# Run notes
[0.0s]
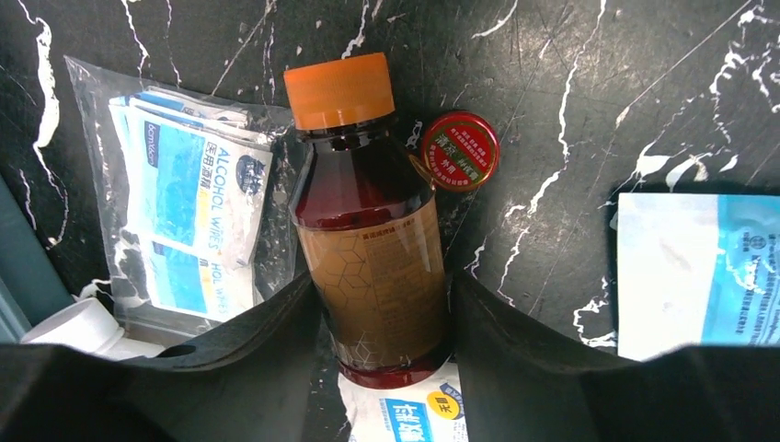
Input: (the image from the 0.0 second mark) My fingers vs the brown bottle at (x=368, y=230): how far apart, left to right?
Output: It's 0.4 cm left.
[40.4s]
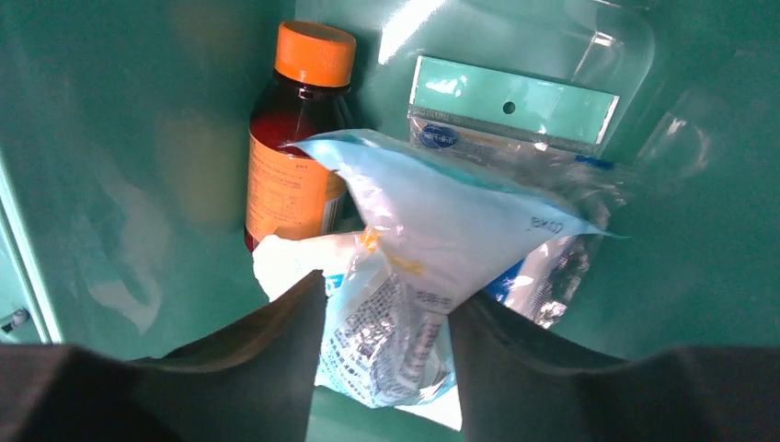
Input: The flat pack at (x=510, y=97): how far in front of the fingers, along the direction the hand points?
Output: Close to 5.9 cm.
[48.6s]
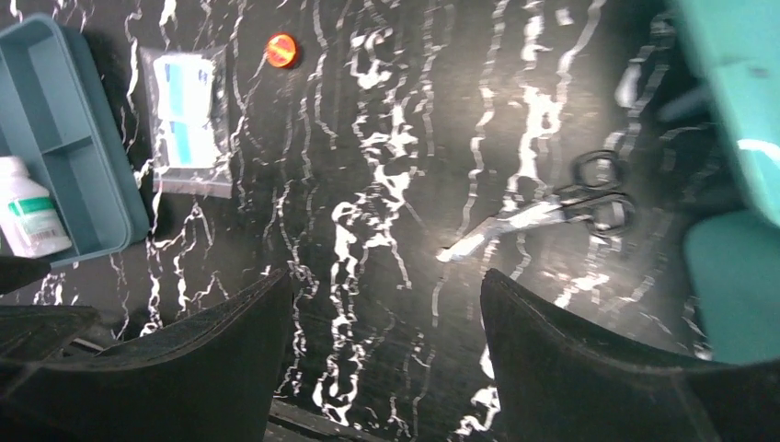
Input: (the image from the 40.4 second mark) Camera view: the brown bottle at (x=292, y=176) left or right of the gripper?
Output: Hmm, left.
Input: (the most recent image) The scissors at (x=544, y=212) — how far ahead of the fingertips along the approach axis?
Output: About 11.3 cm along the axis.
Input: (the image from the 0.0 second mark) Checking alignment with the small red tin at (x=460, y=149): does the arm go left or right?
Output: Should be right.
